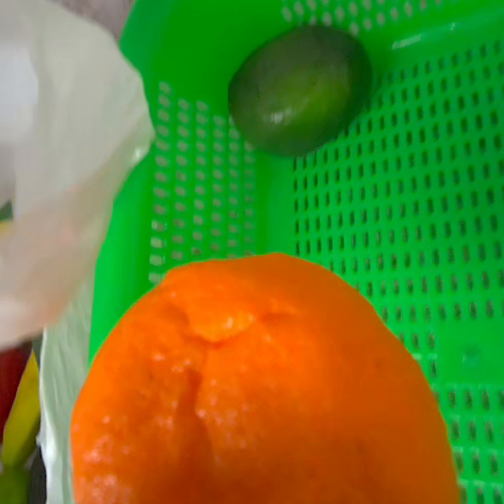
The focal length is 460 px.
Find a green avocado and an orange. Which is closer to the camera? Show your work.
Green avocado: at (298, 90), depth ~ 22.2 cm
Orange: at (266, 475), depth ~ 6.0 cm
Comparison: 6.0 < 22.2
Closer to the camera: orange
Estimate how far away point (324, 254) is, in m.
0.245
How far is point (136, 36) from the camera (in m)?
0.222
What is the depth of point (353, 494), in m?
0.058
